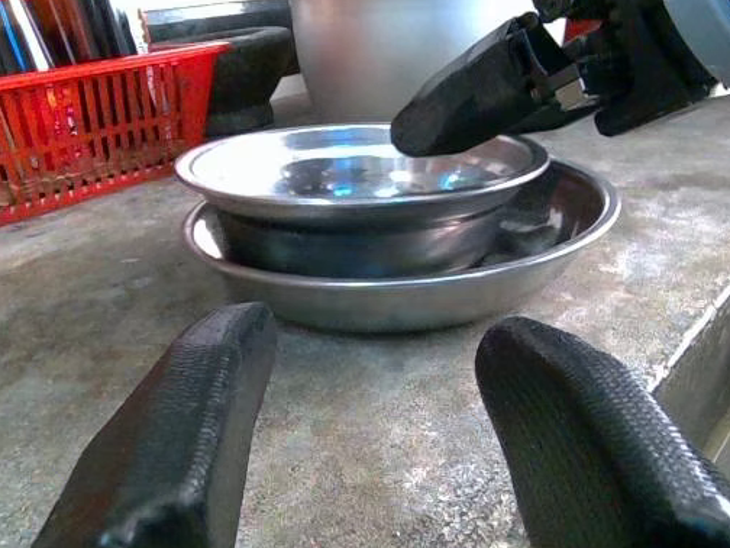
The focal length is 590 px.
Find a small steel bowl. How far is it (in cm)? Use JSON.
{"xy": [315, 200], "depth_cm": 18.5}
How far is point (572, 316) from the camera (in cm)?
19.6
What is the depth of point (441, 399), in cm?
16.3
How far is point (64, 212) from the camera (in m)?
0.373
